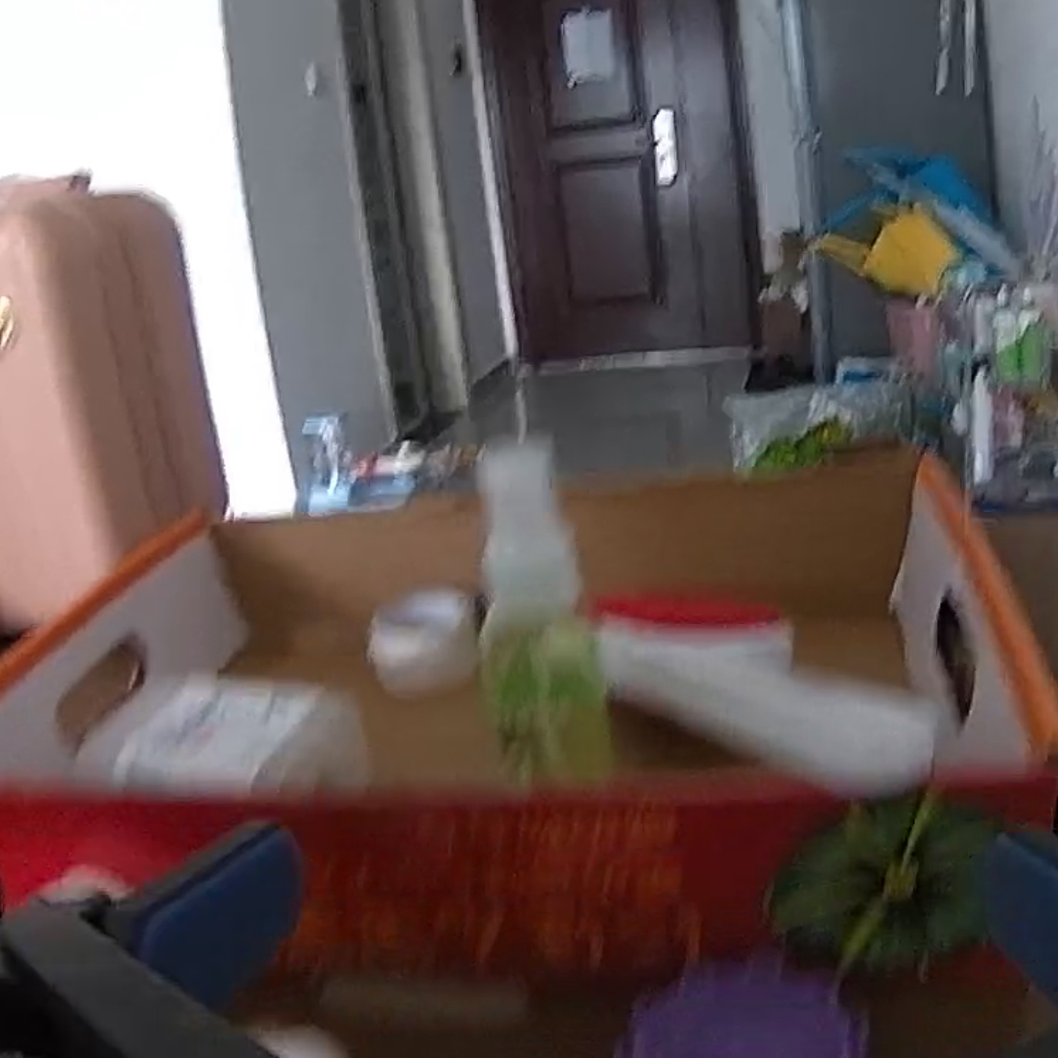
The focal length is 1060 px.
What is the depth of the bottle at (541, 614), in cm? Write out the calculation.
Real size: about 2.6 cm
Edges: (482, 625), (579, 607)
Apparent size = sqrt((579 - 482)^2 + (625 - 607)^2) = 99 px
Distance = focal length * real size / apparent size = 1060 * 2.6 / 99 = 27.8 cm
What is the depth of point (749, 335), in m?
4.774
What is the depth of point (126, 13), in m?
2.371
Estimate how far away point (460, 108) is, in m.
4.265
